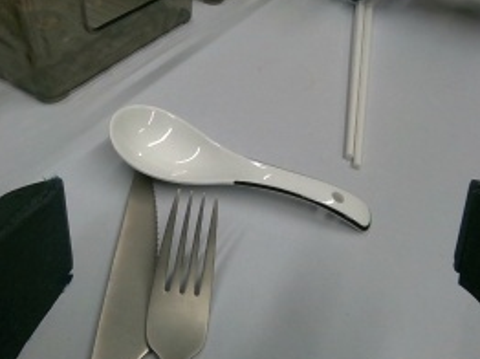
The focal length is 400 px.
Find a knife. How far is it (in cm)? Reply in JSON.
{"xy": [120, 348], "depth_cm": 14.2}
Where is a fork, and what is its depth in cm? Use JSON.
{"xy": [180, 299], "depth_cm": 15.9}
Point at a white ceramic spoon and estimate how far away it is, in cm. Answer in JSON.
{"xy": [165, 149], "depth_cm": 20.5}
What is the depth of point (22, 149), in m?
0.206
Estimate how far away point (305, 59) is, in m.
0.302
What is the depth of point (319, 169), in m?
0.221
